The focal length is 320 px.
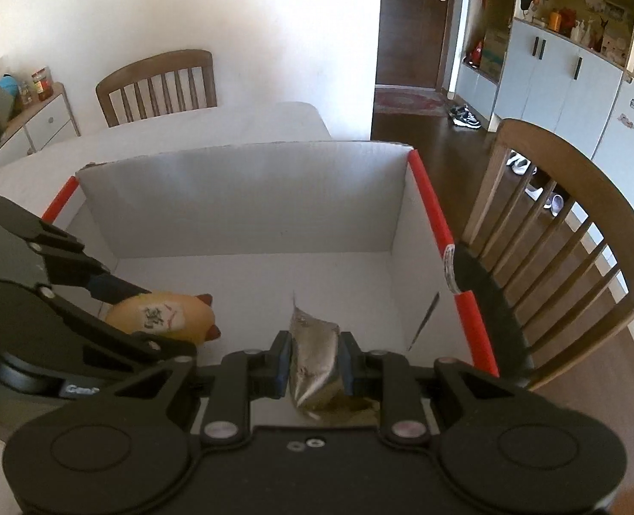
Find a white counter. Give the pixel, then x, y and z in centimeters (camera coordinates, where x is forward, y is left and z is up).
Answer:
(195, 129), at (46.6, 19.9, 21.0)

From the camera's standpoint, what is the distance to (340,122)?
1243 mm

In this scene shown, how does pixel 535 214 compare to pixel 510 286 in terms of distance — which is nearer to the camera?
pixel 535 214

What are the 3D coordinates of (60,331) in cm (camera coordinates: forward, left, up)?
(8.9, 9.7, -2.8)

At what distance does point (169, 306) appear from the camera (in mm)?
176

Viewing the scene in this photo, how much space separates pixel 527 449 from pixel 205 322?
18.6 cm

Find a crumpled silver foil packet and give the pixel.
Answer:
(312, 354)

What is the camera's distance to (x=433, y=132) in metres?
2.067

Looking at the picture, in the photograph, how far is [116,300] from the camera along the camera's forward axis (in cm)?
17.7

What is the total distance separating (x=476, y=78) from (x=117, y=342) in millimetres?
2838

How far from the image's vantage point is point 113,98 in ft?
2.938

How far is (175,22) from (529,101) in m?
2.025

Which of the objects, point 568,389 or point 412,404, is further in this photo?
point 568,389

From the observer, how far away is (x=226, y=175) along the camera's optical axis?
224 mm

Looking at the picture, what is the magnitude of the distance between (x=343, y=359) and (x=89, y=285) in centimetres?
15.8

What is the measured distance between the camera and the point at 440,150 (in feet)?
6.232

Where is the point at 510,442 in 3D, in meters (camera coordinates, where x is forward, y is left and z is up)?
(0.045, -0.038, -0.036)

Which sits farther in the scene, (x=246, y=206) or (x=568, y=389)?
(x=568, y=389)

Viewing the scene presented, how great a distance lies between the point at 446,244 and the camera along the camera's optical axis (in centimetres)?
15.0
